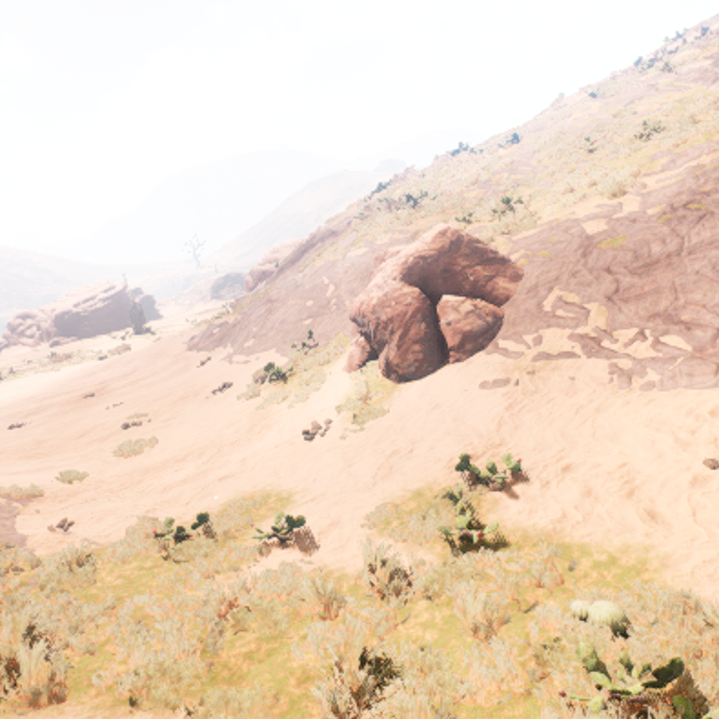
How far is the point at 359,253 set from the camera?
19.4 m

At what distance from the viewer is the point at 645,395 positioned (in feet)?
28.3

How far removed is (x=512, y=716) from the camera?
456cm

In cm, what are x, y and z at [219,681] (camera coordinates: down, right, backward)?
(272, -122, -522)

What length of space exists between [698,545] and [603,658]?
1811 millimetres

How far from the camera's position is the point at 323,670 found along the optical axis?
5068 mm

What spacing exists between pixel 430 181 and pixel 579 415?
59.0 feet

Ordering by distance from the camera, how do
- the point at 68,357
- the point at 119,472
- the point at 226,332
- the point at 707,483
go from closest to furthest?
the point at 707,483
the point at 119,472
the point at 226,332
the point at 68,357

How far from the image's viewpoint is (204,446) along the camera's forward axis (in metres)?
12.5

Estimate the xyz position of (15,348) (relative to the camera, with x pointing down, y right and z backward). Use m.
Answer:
(-1.20, -32.97, -53.88)

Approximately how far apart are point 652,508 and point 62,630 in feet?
20.3

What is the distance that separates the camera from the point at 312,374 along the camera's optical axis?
14.4 metres

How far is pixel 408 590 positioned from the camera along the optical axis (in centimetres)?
615

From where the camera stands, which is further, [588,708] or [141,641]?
[141,641]

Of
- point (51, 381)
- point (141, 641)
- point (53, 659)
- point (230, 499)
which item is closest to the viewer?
point (53, 659)

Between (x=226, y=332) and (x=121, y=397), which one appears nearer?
(x=121, y=397)

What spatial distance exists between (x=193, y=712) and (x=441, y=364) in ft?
26.9

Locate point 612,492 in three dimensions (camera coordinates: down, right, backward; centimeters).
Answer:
(148, 289, -710)

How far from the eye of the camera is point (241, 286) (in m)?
67.6

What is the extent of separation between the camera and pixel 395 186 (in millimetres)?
27154

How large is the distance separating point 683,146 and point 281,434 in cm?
1103

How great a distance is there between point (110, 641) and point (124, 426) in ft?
34.2
